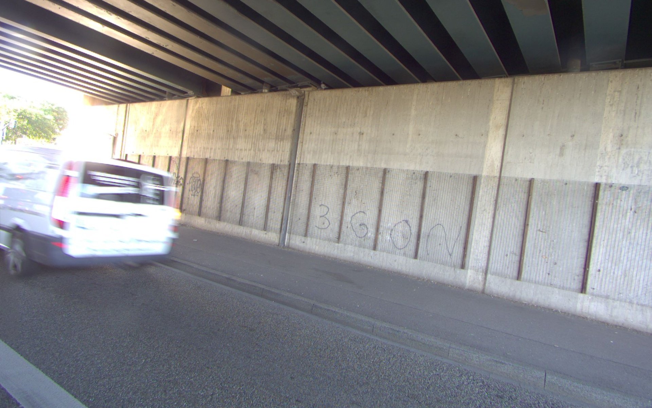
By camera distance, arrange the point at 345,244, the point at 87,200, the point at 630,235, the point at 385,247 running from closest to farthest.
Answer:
1. the point at 87,200
2. the point at 630,235
3. the point at 385,247
4. the point at 345,244

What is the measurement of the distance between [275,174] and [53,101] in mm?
83371

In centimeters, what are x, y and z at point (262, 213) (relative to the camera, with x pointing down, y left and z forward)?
(-1, 202, 1043)

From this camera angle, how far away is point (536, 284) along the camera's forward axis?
6648mm

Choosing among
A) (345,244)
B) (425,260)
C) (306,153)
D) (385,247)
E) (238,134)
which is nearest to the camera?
(425,260)

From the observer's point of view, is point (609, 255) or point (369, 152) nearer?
point (609, 255)

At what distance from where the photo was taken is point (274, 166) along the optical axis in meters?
10.3

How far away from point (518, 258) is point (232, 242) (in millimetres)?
7305

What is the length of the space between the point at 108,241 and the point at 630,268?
8530mm

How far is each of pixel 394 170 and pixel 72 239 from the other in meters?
6.47

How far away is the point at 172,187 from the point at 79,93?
50.4 ft

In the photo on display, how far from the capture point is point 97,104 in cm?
1774

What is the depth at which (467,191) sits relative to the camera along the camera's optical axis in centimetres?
740

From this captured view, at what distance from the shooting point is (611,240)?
6121 mm

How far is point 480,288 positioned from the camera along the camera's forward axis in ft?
23.6

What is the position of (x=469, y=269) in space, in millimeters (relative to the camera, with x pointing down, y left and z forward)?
(1168, -3087, 7294)

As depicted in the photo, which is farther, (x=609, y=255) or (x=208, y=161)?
(x=208, y=161)

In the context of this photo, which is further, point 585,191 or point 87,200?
point 585,191

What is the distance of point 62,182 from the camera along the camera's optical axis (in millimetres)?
4398

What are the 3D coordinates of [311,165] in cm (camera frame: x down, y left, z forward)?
(-133, 46, 963)

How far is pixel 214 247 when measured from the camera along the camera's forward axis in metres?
8.66

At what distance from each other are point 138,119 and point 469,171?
535 inches

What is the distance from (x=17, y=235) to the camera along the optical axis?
15.4ft
